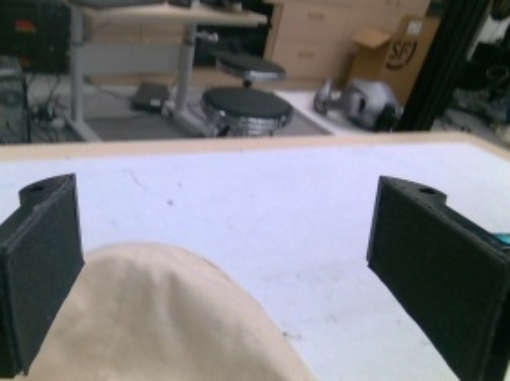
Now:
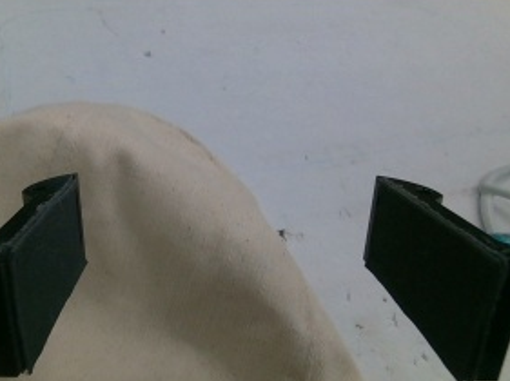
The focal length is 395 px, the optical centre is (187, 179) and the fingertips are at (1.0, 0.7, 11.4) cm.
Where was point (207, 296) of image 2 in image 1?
[234, 372]
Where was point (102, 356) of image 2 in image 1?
out of view
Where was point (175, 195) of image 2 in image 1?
[207, 300]
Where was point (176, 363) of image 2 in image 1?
out of view
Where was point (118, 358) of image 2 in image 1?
out of view
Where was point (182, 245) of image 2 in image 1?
[214, 334]
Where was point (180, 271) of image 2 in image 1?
[214, 354]
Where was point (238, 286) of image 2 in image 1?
[254, 360]
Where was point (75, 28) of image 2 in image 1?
[114, 185]
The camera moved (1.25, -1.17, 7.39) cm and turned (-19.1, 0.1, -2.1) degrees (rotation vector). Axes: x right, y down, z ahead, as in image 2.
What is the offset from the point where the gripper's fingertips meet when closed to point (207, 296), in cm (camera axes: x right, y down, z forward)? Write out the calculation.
Match in image 1: (234, 372)
Lens distortion: small
With the camera's turn undone = (234, 372) rotated by (19.1, -0.1, 2.1) degrees = (225, 228)
Parallax in y = 228 - 296 = -68 px
Pixels from centre = 228 - 179 = 49 px
Depth = (focal length * move down - pixels from centre * move ahead) / parallax = (395 * (-1.17) - 49 * 7.39) / (-68) = (-462.15 - 362.11) / (-68) = -824.26 / (-68) = 12.1 cm
Right of the camera = (x - centre x) * depth / focal length = (207 - 187) * 12.1 / 395 = 0.6 cm
Down from the camera = (y - centre y) * depth / focal length = (296 - 179) * 12.1 / 395 = 3.6 cm
From the fingertips = (right, down, depth) - fingertips = (0.6, 3.6, 12.1) - (1.0, 0.7, 11.4) = (-0.4, 2.9, 0.7) cm
If I closed now, would that point be between the fingertips? no
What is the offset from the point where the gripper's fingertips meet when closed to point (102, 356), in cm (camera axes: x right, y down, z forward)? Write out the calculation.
Match in image 1: out of view, so can't triangulate
Estimated depth ~ 13.1 cm
Right of the camera = (x - centre x) * depth / focal length = (102 - 187) * 13.1 / 395 = -2.8 cm
Down from the camera = (y - centre y) * depth / focal length = (356 - 179) * 13.1 / 395 = 5.9 cm
From the fingertips = (right, down, depth) - fingertips = (-2.8, 5.9, 13.1) - (1.0, 0.7, 11.4) = (-3.8, 5.2, 1.7) cm
If I closed now, would that point be between the fingertips? no
